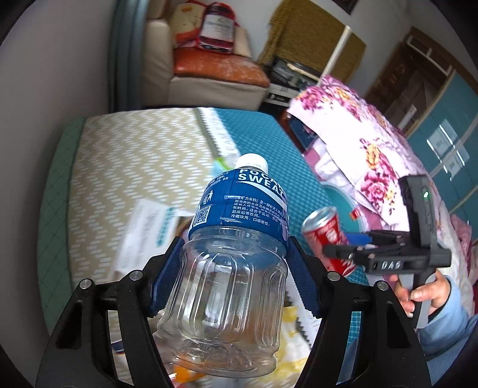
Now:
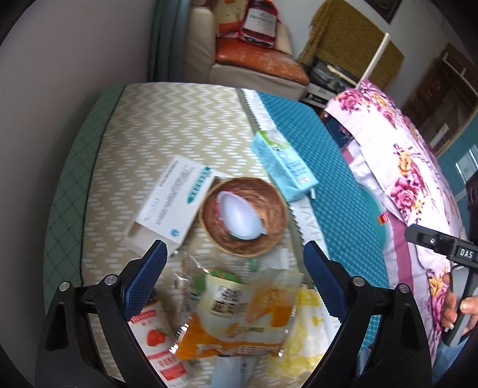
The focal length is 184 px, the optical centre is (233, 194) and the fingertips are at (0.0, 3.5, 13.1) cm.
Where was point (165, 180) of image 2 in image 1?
[134, 227]
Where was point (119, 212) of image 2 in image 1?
[99, 261]
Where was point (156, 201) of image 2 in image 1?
[130, 249]
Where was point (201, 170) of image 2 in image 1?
[166, 211]
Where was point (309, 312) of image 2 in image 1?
[285, 327]
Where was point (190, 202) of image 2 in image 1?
[160, 245]
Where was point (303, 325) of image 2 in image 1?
[282, 337]
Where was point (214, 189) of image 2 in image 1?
[180, 229]
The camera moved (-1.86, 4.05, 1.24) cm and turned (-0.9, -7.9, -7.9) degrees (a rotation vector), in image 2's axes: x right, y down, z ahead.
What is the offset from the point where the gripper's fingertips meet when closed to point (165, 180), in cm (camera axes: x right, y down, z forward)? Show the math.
Match in image 1: (134, 227)
Lens distortion: too large to triangulate
Estimated depth ≈ 21.6 cm
Right of the camera ≈ -8.5 cm
Down from the camera ≈ -1.7 cm
Offset = (right, down, depth) − fingertips = (-8.5, -1.7, 21.6) − (0.0, 3.5, 13.1) = (-8.5, -5.2, 8.5) cm
If I closed now, would that point be between the fingertips? no
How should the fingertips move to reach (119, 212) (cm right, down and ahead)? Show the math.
Match in image 1: (99, 261)
Lens distortion: too large to triangulate
Estimated depth ≈ 20.4 cm
Right of the camera ≈ -14.7 cm
Down from the camera ≈ 2.4 cm
Offset = (right, down, depth) − fingertips = (-14.7, 2.4, 20.4) − (0.0, 3.5, 13.1) = (-14.7, -1.1, 7.3) cm
If I closed now, would that point be between the fingertips? no
